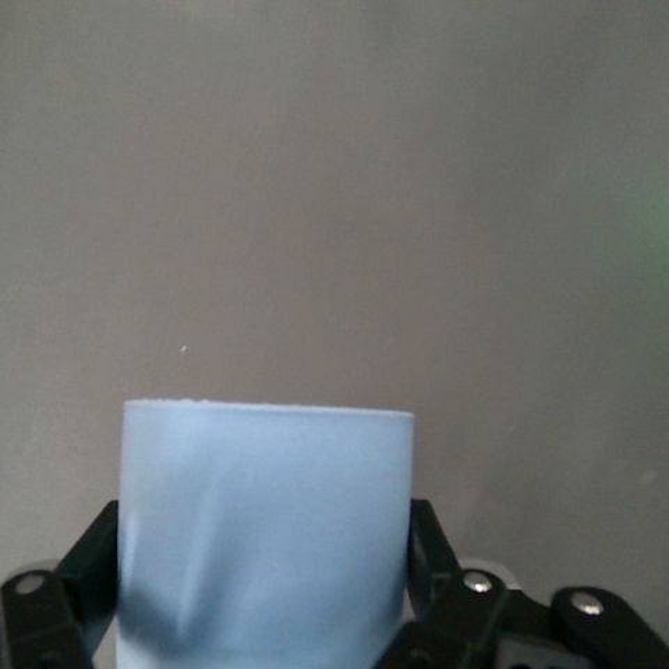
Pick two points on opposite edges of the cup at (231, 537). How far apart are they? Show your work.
Physical span ≈ 6.9 cm
Edge pixels: (118, 533), (406, 544)
Span in the image = √((406 - 118)² + (544 - 533)²) = 288 px
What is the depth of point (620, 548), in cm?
60.8
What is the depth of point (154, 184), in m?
0.49
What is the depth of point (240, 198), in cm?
49.5
